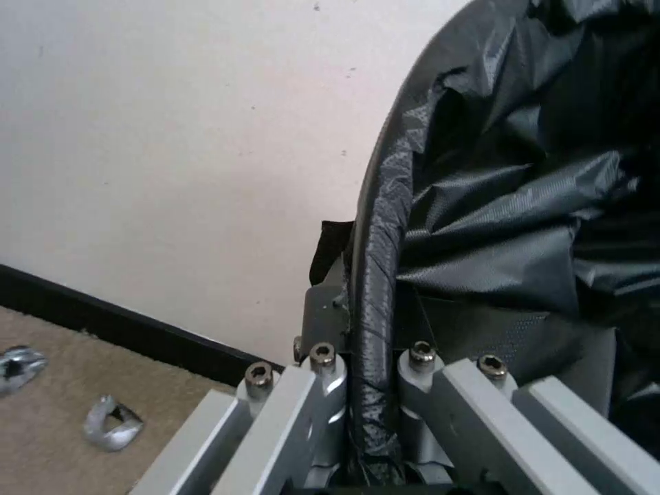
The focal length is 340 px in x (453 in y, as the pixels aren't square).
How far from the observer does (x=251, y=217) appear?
0.432m

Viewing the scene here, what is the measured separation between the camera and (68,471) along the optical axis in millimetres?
388

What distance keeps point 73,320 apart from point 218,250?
0.237 meters

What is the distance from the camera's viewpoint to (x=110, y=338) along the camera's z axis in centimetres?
49.1

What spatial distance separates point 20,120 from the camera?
1.241 feet

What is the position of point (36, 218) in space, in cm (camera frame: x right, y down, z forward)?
(-38.1, -3.2, 42.5)

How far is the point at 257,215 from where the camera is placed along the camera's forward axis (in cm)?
43.2

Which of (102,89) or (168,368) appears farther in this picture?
(168,368)

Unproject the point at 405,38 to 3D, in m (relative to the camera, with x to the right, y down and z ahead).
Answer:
(0.079, -0.169, 0.350)

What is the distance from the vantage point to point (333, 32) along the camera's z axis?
1.139 ft

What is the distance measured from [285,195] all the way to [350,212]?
84 millimetres

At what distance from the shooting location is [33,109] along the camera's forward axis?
1.227ft

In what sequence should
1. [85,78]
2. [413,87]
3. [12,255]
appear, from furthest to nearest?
[12,255]
[85,78]
[413,87]

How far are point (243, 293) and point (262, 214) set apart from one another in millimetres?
102

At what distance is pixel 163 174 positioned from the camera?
40.8cm

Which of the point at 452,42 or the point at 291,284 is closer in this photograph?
the point at 452,42

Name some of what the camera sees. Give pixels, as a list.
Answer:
- trash bin (364, 289)

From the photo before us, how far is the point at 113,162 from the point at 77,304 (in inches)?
7.19
